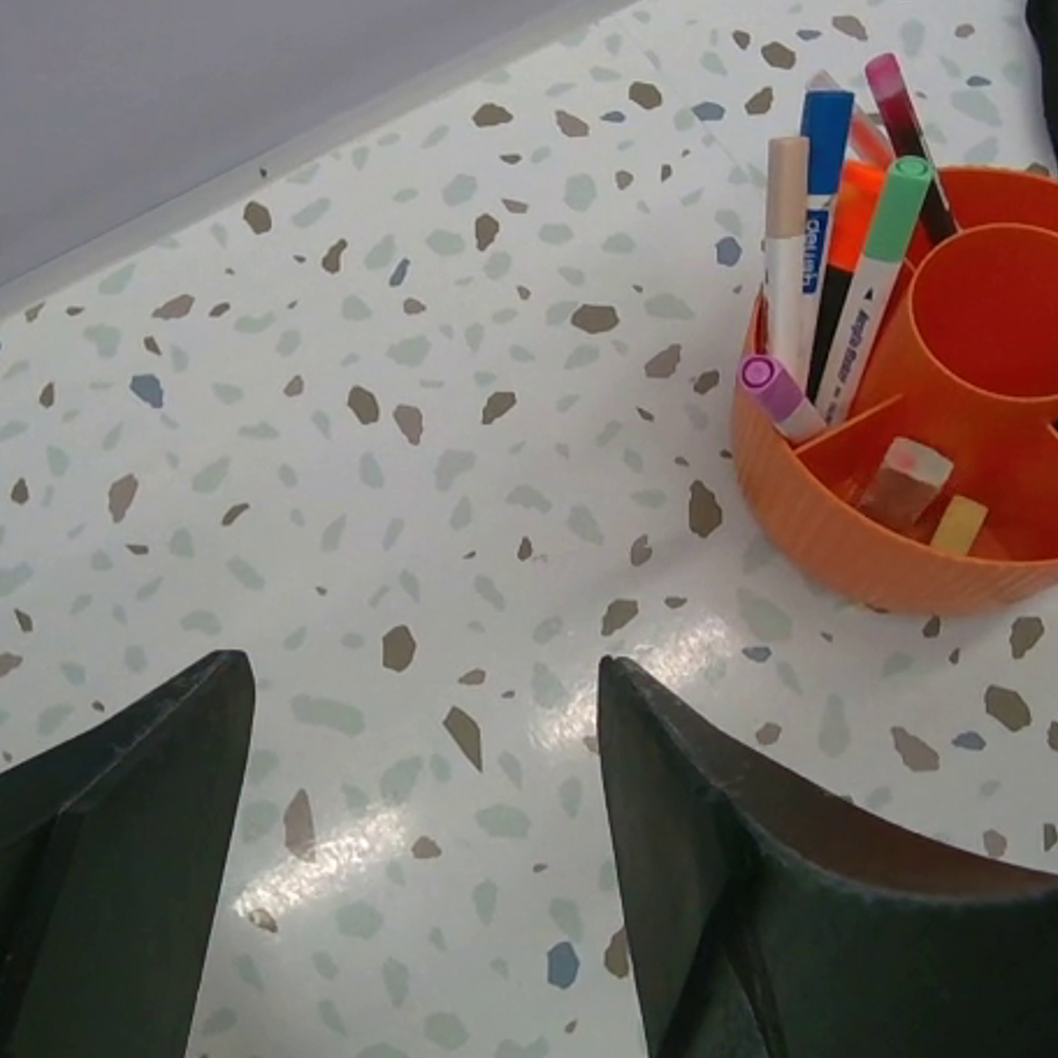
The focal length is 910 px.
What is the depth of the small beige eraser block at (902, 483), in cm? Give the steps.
Physical span ≈ 2.0 cm
Edge pixels: (878, 470), (931, 500)
Span in pixels = sqrt((931 - 878)^2 + (500 - 470)^2) = 61 px
Distance from the camera = focal length * physical span / span in pixels = 910 * 2.0 / 61 = 29.8 cm
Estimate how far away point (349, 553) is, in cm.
38.9
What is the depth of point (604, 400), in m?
0.402
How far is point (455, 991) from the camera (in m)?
0.333
